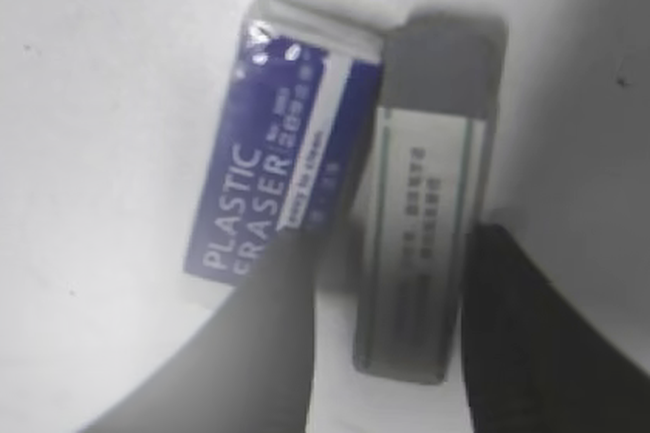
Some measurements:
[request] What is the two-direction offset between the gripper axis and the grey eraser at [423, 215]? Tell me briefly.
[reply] Approximately 0.4 centimeters to the right and 2.0 centimeters up.
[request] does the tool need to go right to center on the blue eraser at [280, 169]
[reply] no
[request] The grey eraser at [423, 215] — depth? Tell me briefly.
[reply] Depth: 10.4 centimeters.
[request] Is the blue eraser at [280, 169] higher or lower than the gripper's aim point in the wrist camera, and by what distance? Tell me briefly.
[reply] Approximately 2.4 centimeters up.
